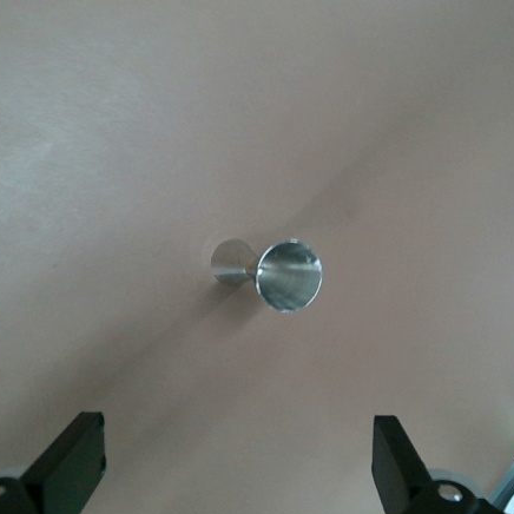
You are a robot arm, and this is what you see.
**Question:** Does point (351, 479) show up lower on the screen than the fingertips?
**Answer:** yes

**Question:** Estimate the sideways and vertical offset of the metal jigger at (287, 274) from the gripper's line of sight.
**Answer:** right 0.9 inches, up 1.3 inches

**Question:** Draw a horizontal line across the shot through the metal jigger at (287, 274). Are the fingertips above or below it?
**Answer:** below

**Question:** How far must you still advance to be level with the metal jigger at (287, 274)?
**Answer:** approximately 6.1 inches

